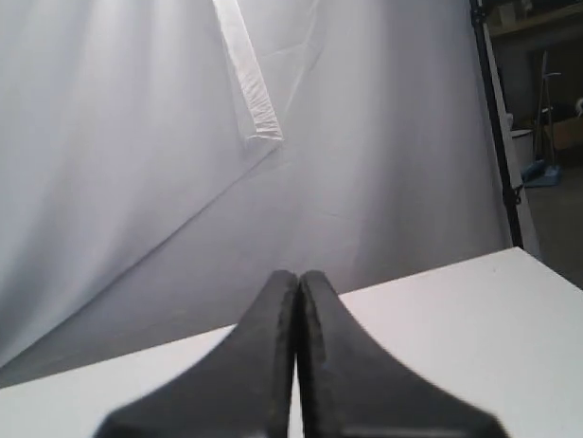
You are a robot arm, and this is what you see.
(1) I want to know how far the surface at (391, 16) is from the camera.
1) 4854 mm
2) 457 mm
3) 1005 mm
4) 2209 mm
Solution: 3
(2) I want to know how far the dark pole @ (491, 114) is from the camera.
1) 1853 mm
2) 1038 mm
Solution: 2
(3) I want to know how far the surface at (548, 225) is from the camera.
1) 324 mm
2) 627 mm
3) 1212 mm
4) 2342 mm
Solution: 4
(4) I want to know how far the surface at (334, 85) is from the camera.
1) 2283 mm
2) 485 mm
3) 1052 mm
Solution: 3
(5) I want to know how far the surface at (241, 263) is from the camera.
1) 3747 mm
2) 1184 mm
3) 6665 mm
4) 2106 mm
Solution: 2
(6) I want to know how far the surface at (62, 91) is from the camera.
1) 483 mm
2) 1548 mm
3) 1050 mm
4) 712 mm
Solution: 3
